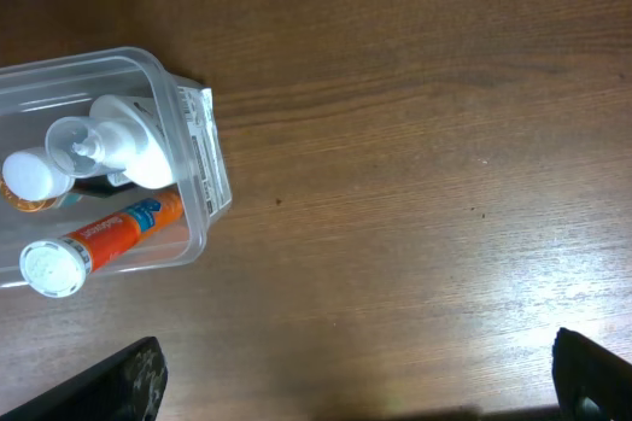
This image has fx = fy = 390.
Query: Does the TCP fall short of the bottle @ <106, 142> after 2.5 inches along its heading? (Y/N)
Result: Y
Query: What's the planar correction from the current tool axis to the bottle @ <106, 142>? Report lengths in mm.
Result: left 123 millimetres, up 22 millimetres
